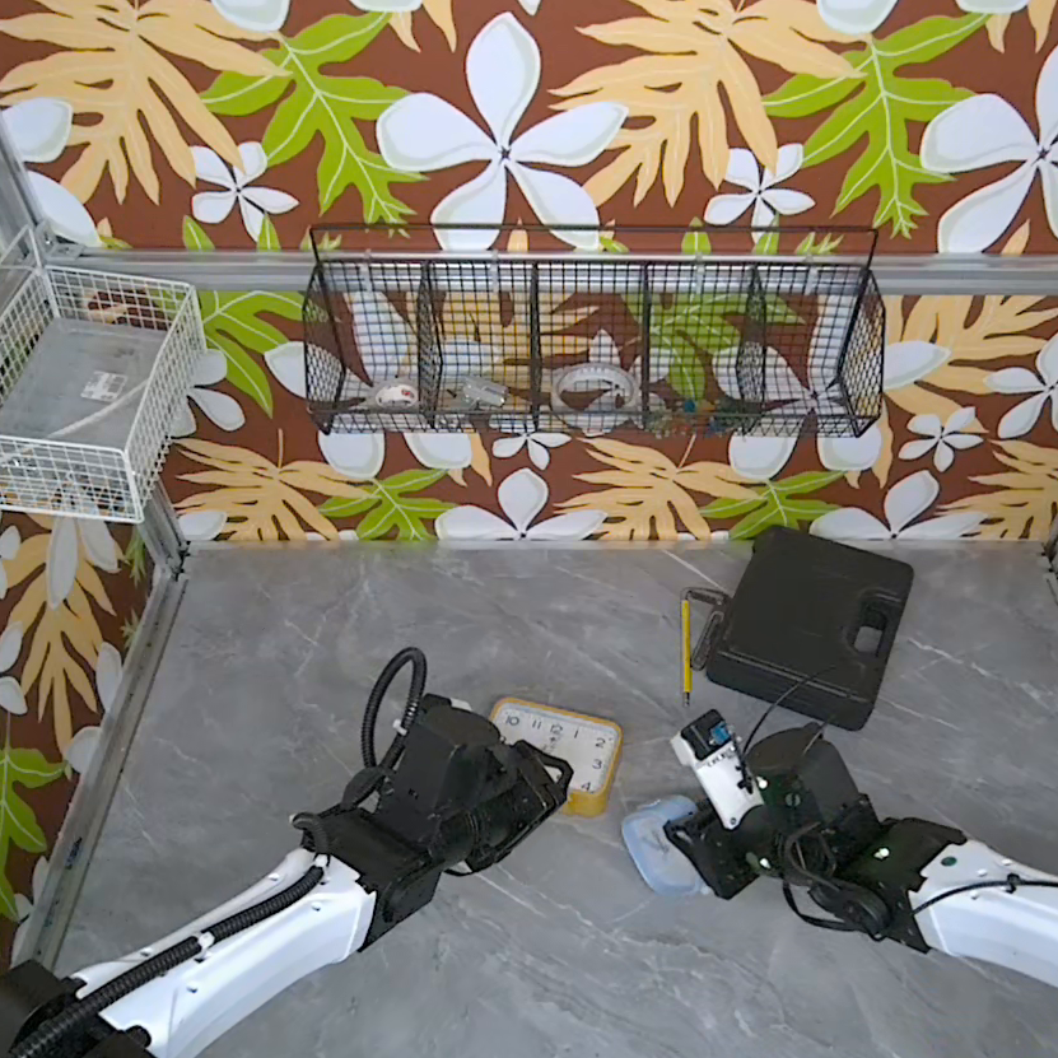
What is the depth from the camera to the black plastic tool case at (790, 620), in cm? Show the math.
Real span ≈ 24.9 cm
Opposite edges: (689, 592), (891, 649)
Apparent span = √((891 - 689)² + (649 - 592)²) = 210 px
Focal length ≈ 930 px
Depth = focal length · real span / apparent span = 930 · 24.9 / 210 = 110.3 cm
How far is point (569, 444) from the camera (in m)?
1.146
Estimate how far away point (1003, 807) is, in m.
0.994
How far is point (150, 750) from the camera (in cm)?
104.4
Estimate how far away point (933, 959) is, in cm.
89.2
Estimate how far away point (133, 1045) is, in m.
0.437
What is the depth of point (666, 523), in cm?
124.9
